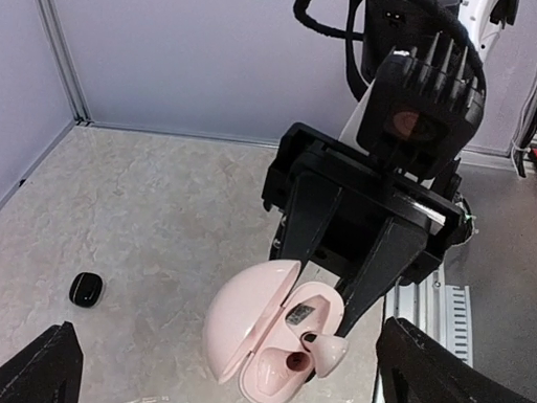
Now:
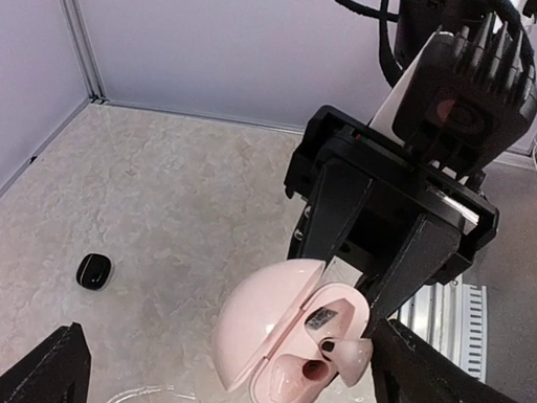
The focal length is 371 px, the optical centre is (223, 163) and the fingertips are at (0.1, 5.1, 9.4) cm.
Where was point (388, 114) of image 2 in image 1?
[354, 128]
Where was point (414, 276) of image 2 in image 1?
[384, 274]
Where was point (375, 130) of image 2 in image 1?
[343, 143]
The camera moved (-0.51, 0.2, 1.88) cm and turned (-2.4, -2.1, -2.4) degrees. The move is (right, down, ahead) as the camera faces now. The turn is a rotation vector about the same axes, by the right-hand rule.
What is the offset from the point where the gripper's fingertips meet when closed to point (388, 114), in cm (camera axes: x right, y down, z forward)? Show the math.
In image 1: (354, 128)
Lens distortion: too large to triangulate
Estimated depth ≈ 14.8 cm
Right of the camera ≈ 7.2 cm
Down from the camera ≈ -2.1 cm
From the fingertips = (right, down, depth) − fingertips = (7.2, -2.1, 14.8) − (0.1, 5.1, 9.4) = (7.1, -7.2, 5.4) cm
Between the fingers? no
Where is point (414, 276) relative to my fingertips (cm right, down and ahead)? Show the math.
In image 1: (384, 274)
Lens distortion: too large to triangulate
Estimated depth ≈ 11.9 cm
Right of the camera ≈ 7.0 cm
Down from the camera ≈ 4.1 cm
From the fingertips = (right, down, depth) − fingertips = (7.0, 4.1, 11.9) − (0.1, 5.1, 9.4) = (6.9, -1.0, 2.5) cm
Between the fingers? no
